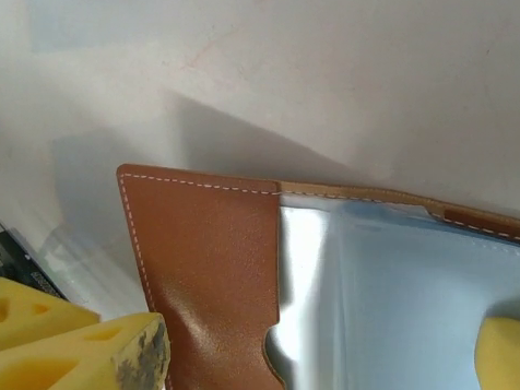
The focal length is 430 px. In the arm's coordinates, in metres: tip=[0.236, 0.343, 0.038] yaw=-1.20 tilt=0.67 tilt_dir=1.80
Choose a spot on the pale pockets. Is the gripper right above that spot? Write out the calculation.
Pale pockets: at (408, 322)
Spot straight below the gripper: (369, 294)
Error right in the image ~ 0.010 m
Error up in the image ~ -0.005 m
Image right, in the arm's axes = (cos(yaw), sin(yaw)) = (cos(-1.20), sin(-1.20)) = (0.362, -0.932)
Image up, in the arm's axes = (-sin(yaw), cos(yaw)) = (0.932, 0.362)
Move = error right * image right + error up * image up = 0.010 * (0.362, -0.932) + (-0.005) * (0.932, 0.362) = (-0.001, -0.011) m
Target = tip + move = (0.236, 0.343) + (-0.001, -0.011) = (0.235, 0.332) m
Distance to move = sqrt((-0.001)**2 + (-0.011)**2) = 0.011 m
Lined up (within 0.02 m)? 0.011 < 0.02, so yes
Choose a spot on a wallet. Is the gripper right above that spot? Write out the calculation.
Wallet: at (205, 291)
Spot straight below the gripper: (369, 294)
Error right in the image ~ -0.051 m
Error up in the image ~ -0.016 m
Image right, in the arm's axes = (cos(yaw), sin(yaw)) = (cos(-1.20), sin(-1.20)) = (0.362, -0.932)
Image up, in the arm's axes = (-sin(yaw), cos(yaw)) = (0.932, 0.362)
Move = error right * image right + error up * image up = -0.051 * (0.362, -0.932) + (-0.016) * (0.932, 0.362) = (-0.033, 0.042) m
Target = tip + move = (0.236, 0.343) + (-0.033, 0.042) = (0.203, 0.385) m
Distance to move = sqrt((-0.033)**2 + 0.042**2) = 0.053 m
Lined up (within 0.02 m)? 0.053 >= 0.02, so no
